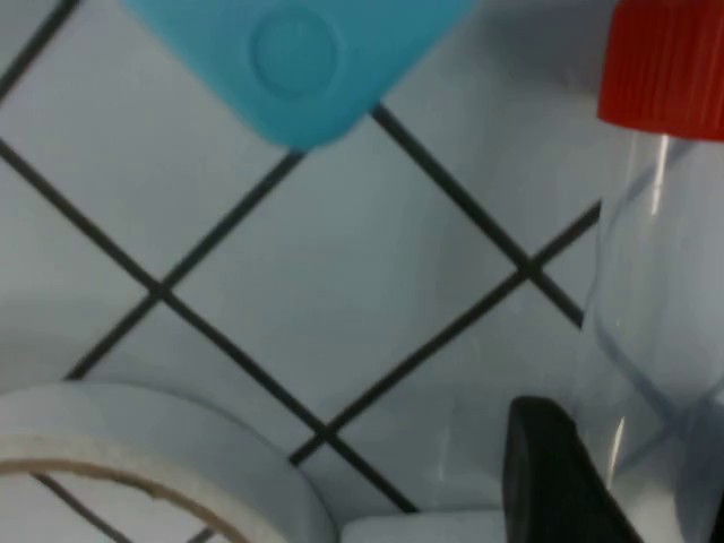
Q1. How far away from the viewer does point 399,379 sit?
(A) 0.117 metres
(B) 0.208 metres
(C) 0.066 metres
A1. (A) 0.117 metres

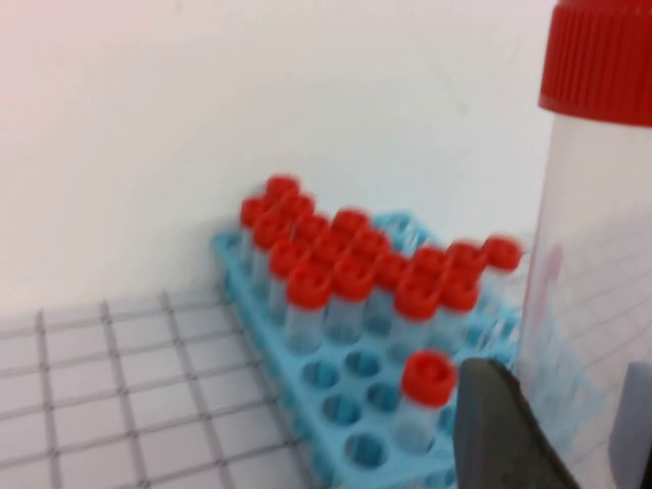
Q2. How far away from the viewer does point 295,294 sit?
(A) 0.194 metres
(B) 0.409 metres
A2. (B) 0.409 metres

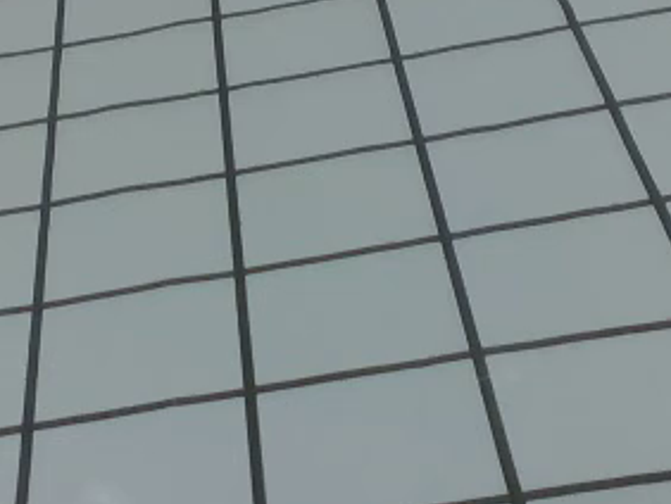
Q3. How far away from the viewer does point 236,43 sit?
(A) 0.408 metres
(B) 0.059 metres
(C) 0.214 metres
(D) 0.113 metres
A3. (A) 0.408 metres

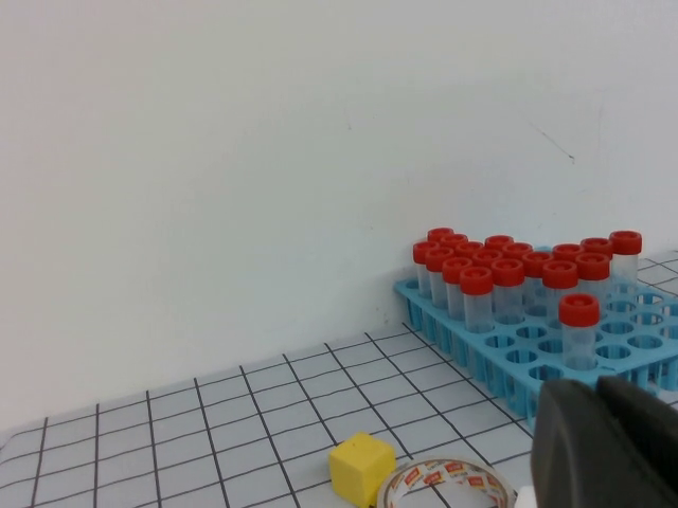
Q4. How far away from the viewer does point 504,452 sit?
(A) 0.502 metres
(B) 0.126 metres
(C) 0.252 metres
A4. (A) 0.502 metres

